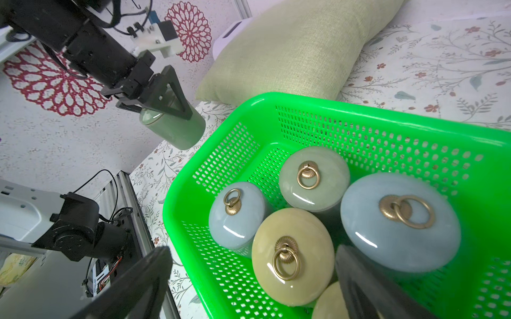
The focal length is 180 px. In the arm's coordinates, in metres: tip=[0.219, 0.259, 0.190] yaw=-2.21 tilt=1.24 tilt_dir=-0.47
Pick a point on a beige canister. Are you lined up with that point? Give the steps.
Beige canister: at (293, 257)
Where the gripper would land if lowered vertically: (297, 284)
Error right in the image ≈ 0.001 m
Error up in the image ≈ 0.018 m
Image right, in the arm's axes = (cos(yaw), sin(yaw)) = (cos(-2.21), sin(-2.21)) = (-0.597, -0.803)
Image up, in the arm's axes = (-sin(yaw), cos(yaw)) = (0.803, -0.597)
Move = error right × image right + error up × image up = 0.001 × (-0.597, -0.803) + 0.018 × (0.803, -0.597) = (0.014, -0.012) m
Goal = tip + move = (0.219, 0.259) + (0.014, -0.012) = (0.233, 0.247) m
Length of the move = √(0.014² + (-0.012)²) = 0.018 m
Lined up (within 0.02 m)? 0.018 < 0.02, so yes
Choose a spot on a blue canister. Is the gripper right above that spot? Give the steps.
Blue canister: at (238, 218)
Where the gripper would land if lowered vertically: (297, 284)
Error right in the image ≈ -0.061 m
Error up in the image ≈ 0.065 m
Image right, in the arm's axes = (cos(yaw), sin(yaw)) = (cos(-2.21), sin(-2.21)) = (-0.597, -0.803)
Image up, in the arm's axes = (-sin(yaw), cos(yaw)) = (0.803, -0.597)
Move = error right × image right + error up × image up = -0.061 × (-0.597, -0.803) + 0.065 × (0.803, -0.597) = (0.089, 0.010) m
Goal = tip + move = (0.219, 0.259) + (0.089, 0.010) = (0.308, 0.269) m
Length of the move = √(0.089² + 0.010²) = 0.090 m
Lined up (within 0.02 m)? 0.090 ≥ 0.02, so no
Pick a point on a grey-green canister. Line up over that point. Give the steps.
Grey-green canister: at (313, 178)
Where the gripper would land if lowered vertically: (297, 284)
Error right in the image ≈ 0.034 m
Error up in the image ≈ 0.088 m
Image right, in the arm's axes = (cos(yaw), sin(yaw)) = (cos(-2.21), sin(-2.21)) = (-0.597, -0.803)
Image up, in the arm's axes = (-sin(yaw), cos(yaw)) = (0.803, -0.597)
Move = error right × image right + error up × image up = 0.034 × (-0.597, -0.803) + 0.088 × (0.803, -0.597) = (0.050, -0.080) m
Goal = tip + move = (0.219, 0.259) + (0.050, -0.080) = (0.269, 0.179) m
Length of the move = √(0.050² + (-0.080)²) = 0.094 m
Lined up before the move (within 0.02 m)? 0.094 ≥ 0.02, so no
